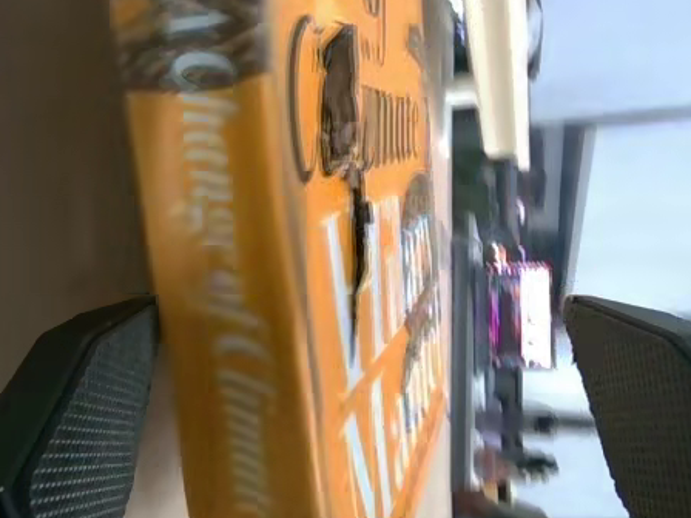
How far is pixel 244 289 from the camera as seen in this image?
0.277 ft

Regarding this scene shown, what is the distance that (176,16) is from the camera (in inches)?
3.17

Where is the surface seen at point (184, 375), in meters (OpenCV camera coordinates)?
(-0.024, 0.018, 0.091)

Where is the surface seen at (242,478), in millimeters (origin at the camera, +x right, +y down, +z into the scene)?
(-16, 34, 92)

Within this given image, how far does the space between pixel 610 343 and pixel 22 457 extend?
0.08 meters

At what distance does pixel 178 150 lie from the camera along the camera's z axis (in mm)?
85

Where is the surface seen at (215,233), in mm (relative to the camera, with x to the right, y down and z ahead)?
(-18, -4, 84)

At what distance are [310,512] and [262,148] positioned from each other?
2.15 inches

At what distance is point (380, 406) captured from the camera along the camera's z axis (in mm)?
143

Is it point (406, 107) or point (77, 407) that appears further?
point (406, 107)

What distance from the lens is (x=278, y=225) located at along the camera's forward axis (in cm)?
8.4

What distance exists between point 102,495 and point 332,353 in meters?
0.04

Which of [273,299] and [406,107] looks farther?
[406,107]

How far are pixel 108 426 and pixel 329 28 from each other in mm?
75

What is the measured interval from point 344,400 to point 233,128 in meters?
0.06

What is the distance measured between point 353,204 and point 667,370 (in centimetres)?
6.8

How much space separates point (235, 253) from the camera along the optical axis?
3.30 inches

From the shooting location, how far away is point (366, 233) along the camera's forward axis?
5.33 inches

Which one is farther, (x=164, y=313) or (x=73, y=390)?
(x=164, y=313)

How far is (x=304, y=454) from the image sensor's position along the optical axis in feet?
0.29

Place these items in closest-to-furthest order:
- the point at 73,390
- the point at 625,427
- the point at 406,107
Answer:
the point at 73,390 → the point at 625,427 → the point at 406,107

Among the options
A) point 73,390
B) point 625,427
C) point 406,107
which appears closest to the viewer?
point 73,390

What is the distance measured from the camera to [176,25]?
8.1 centimetres
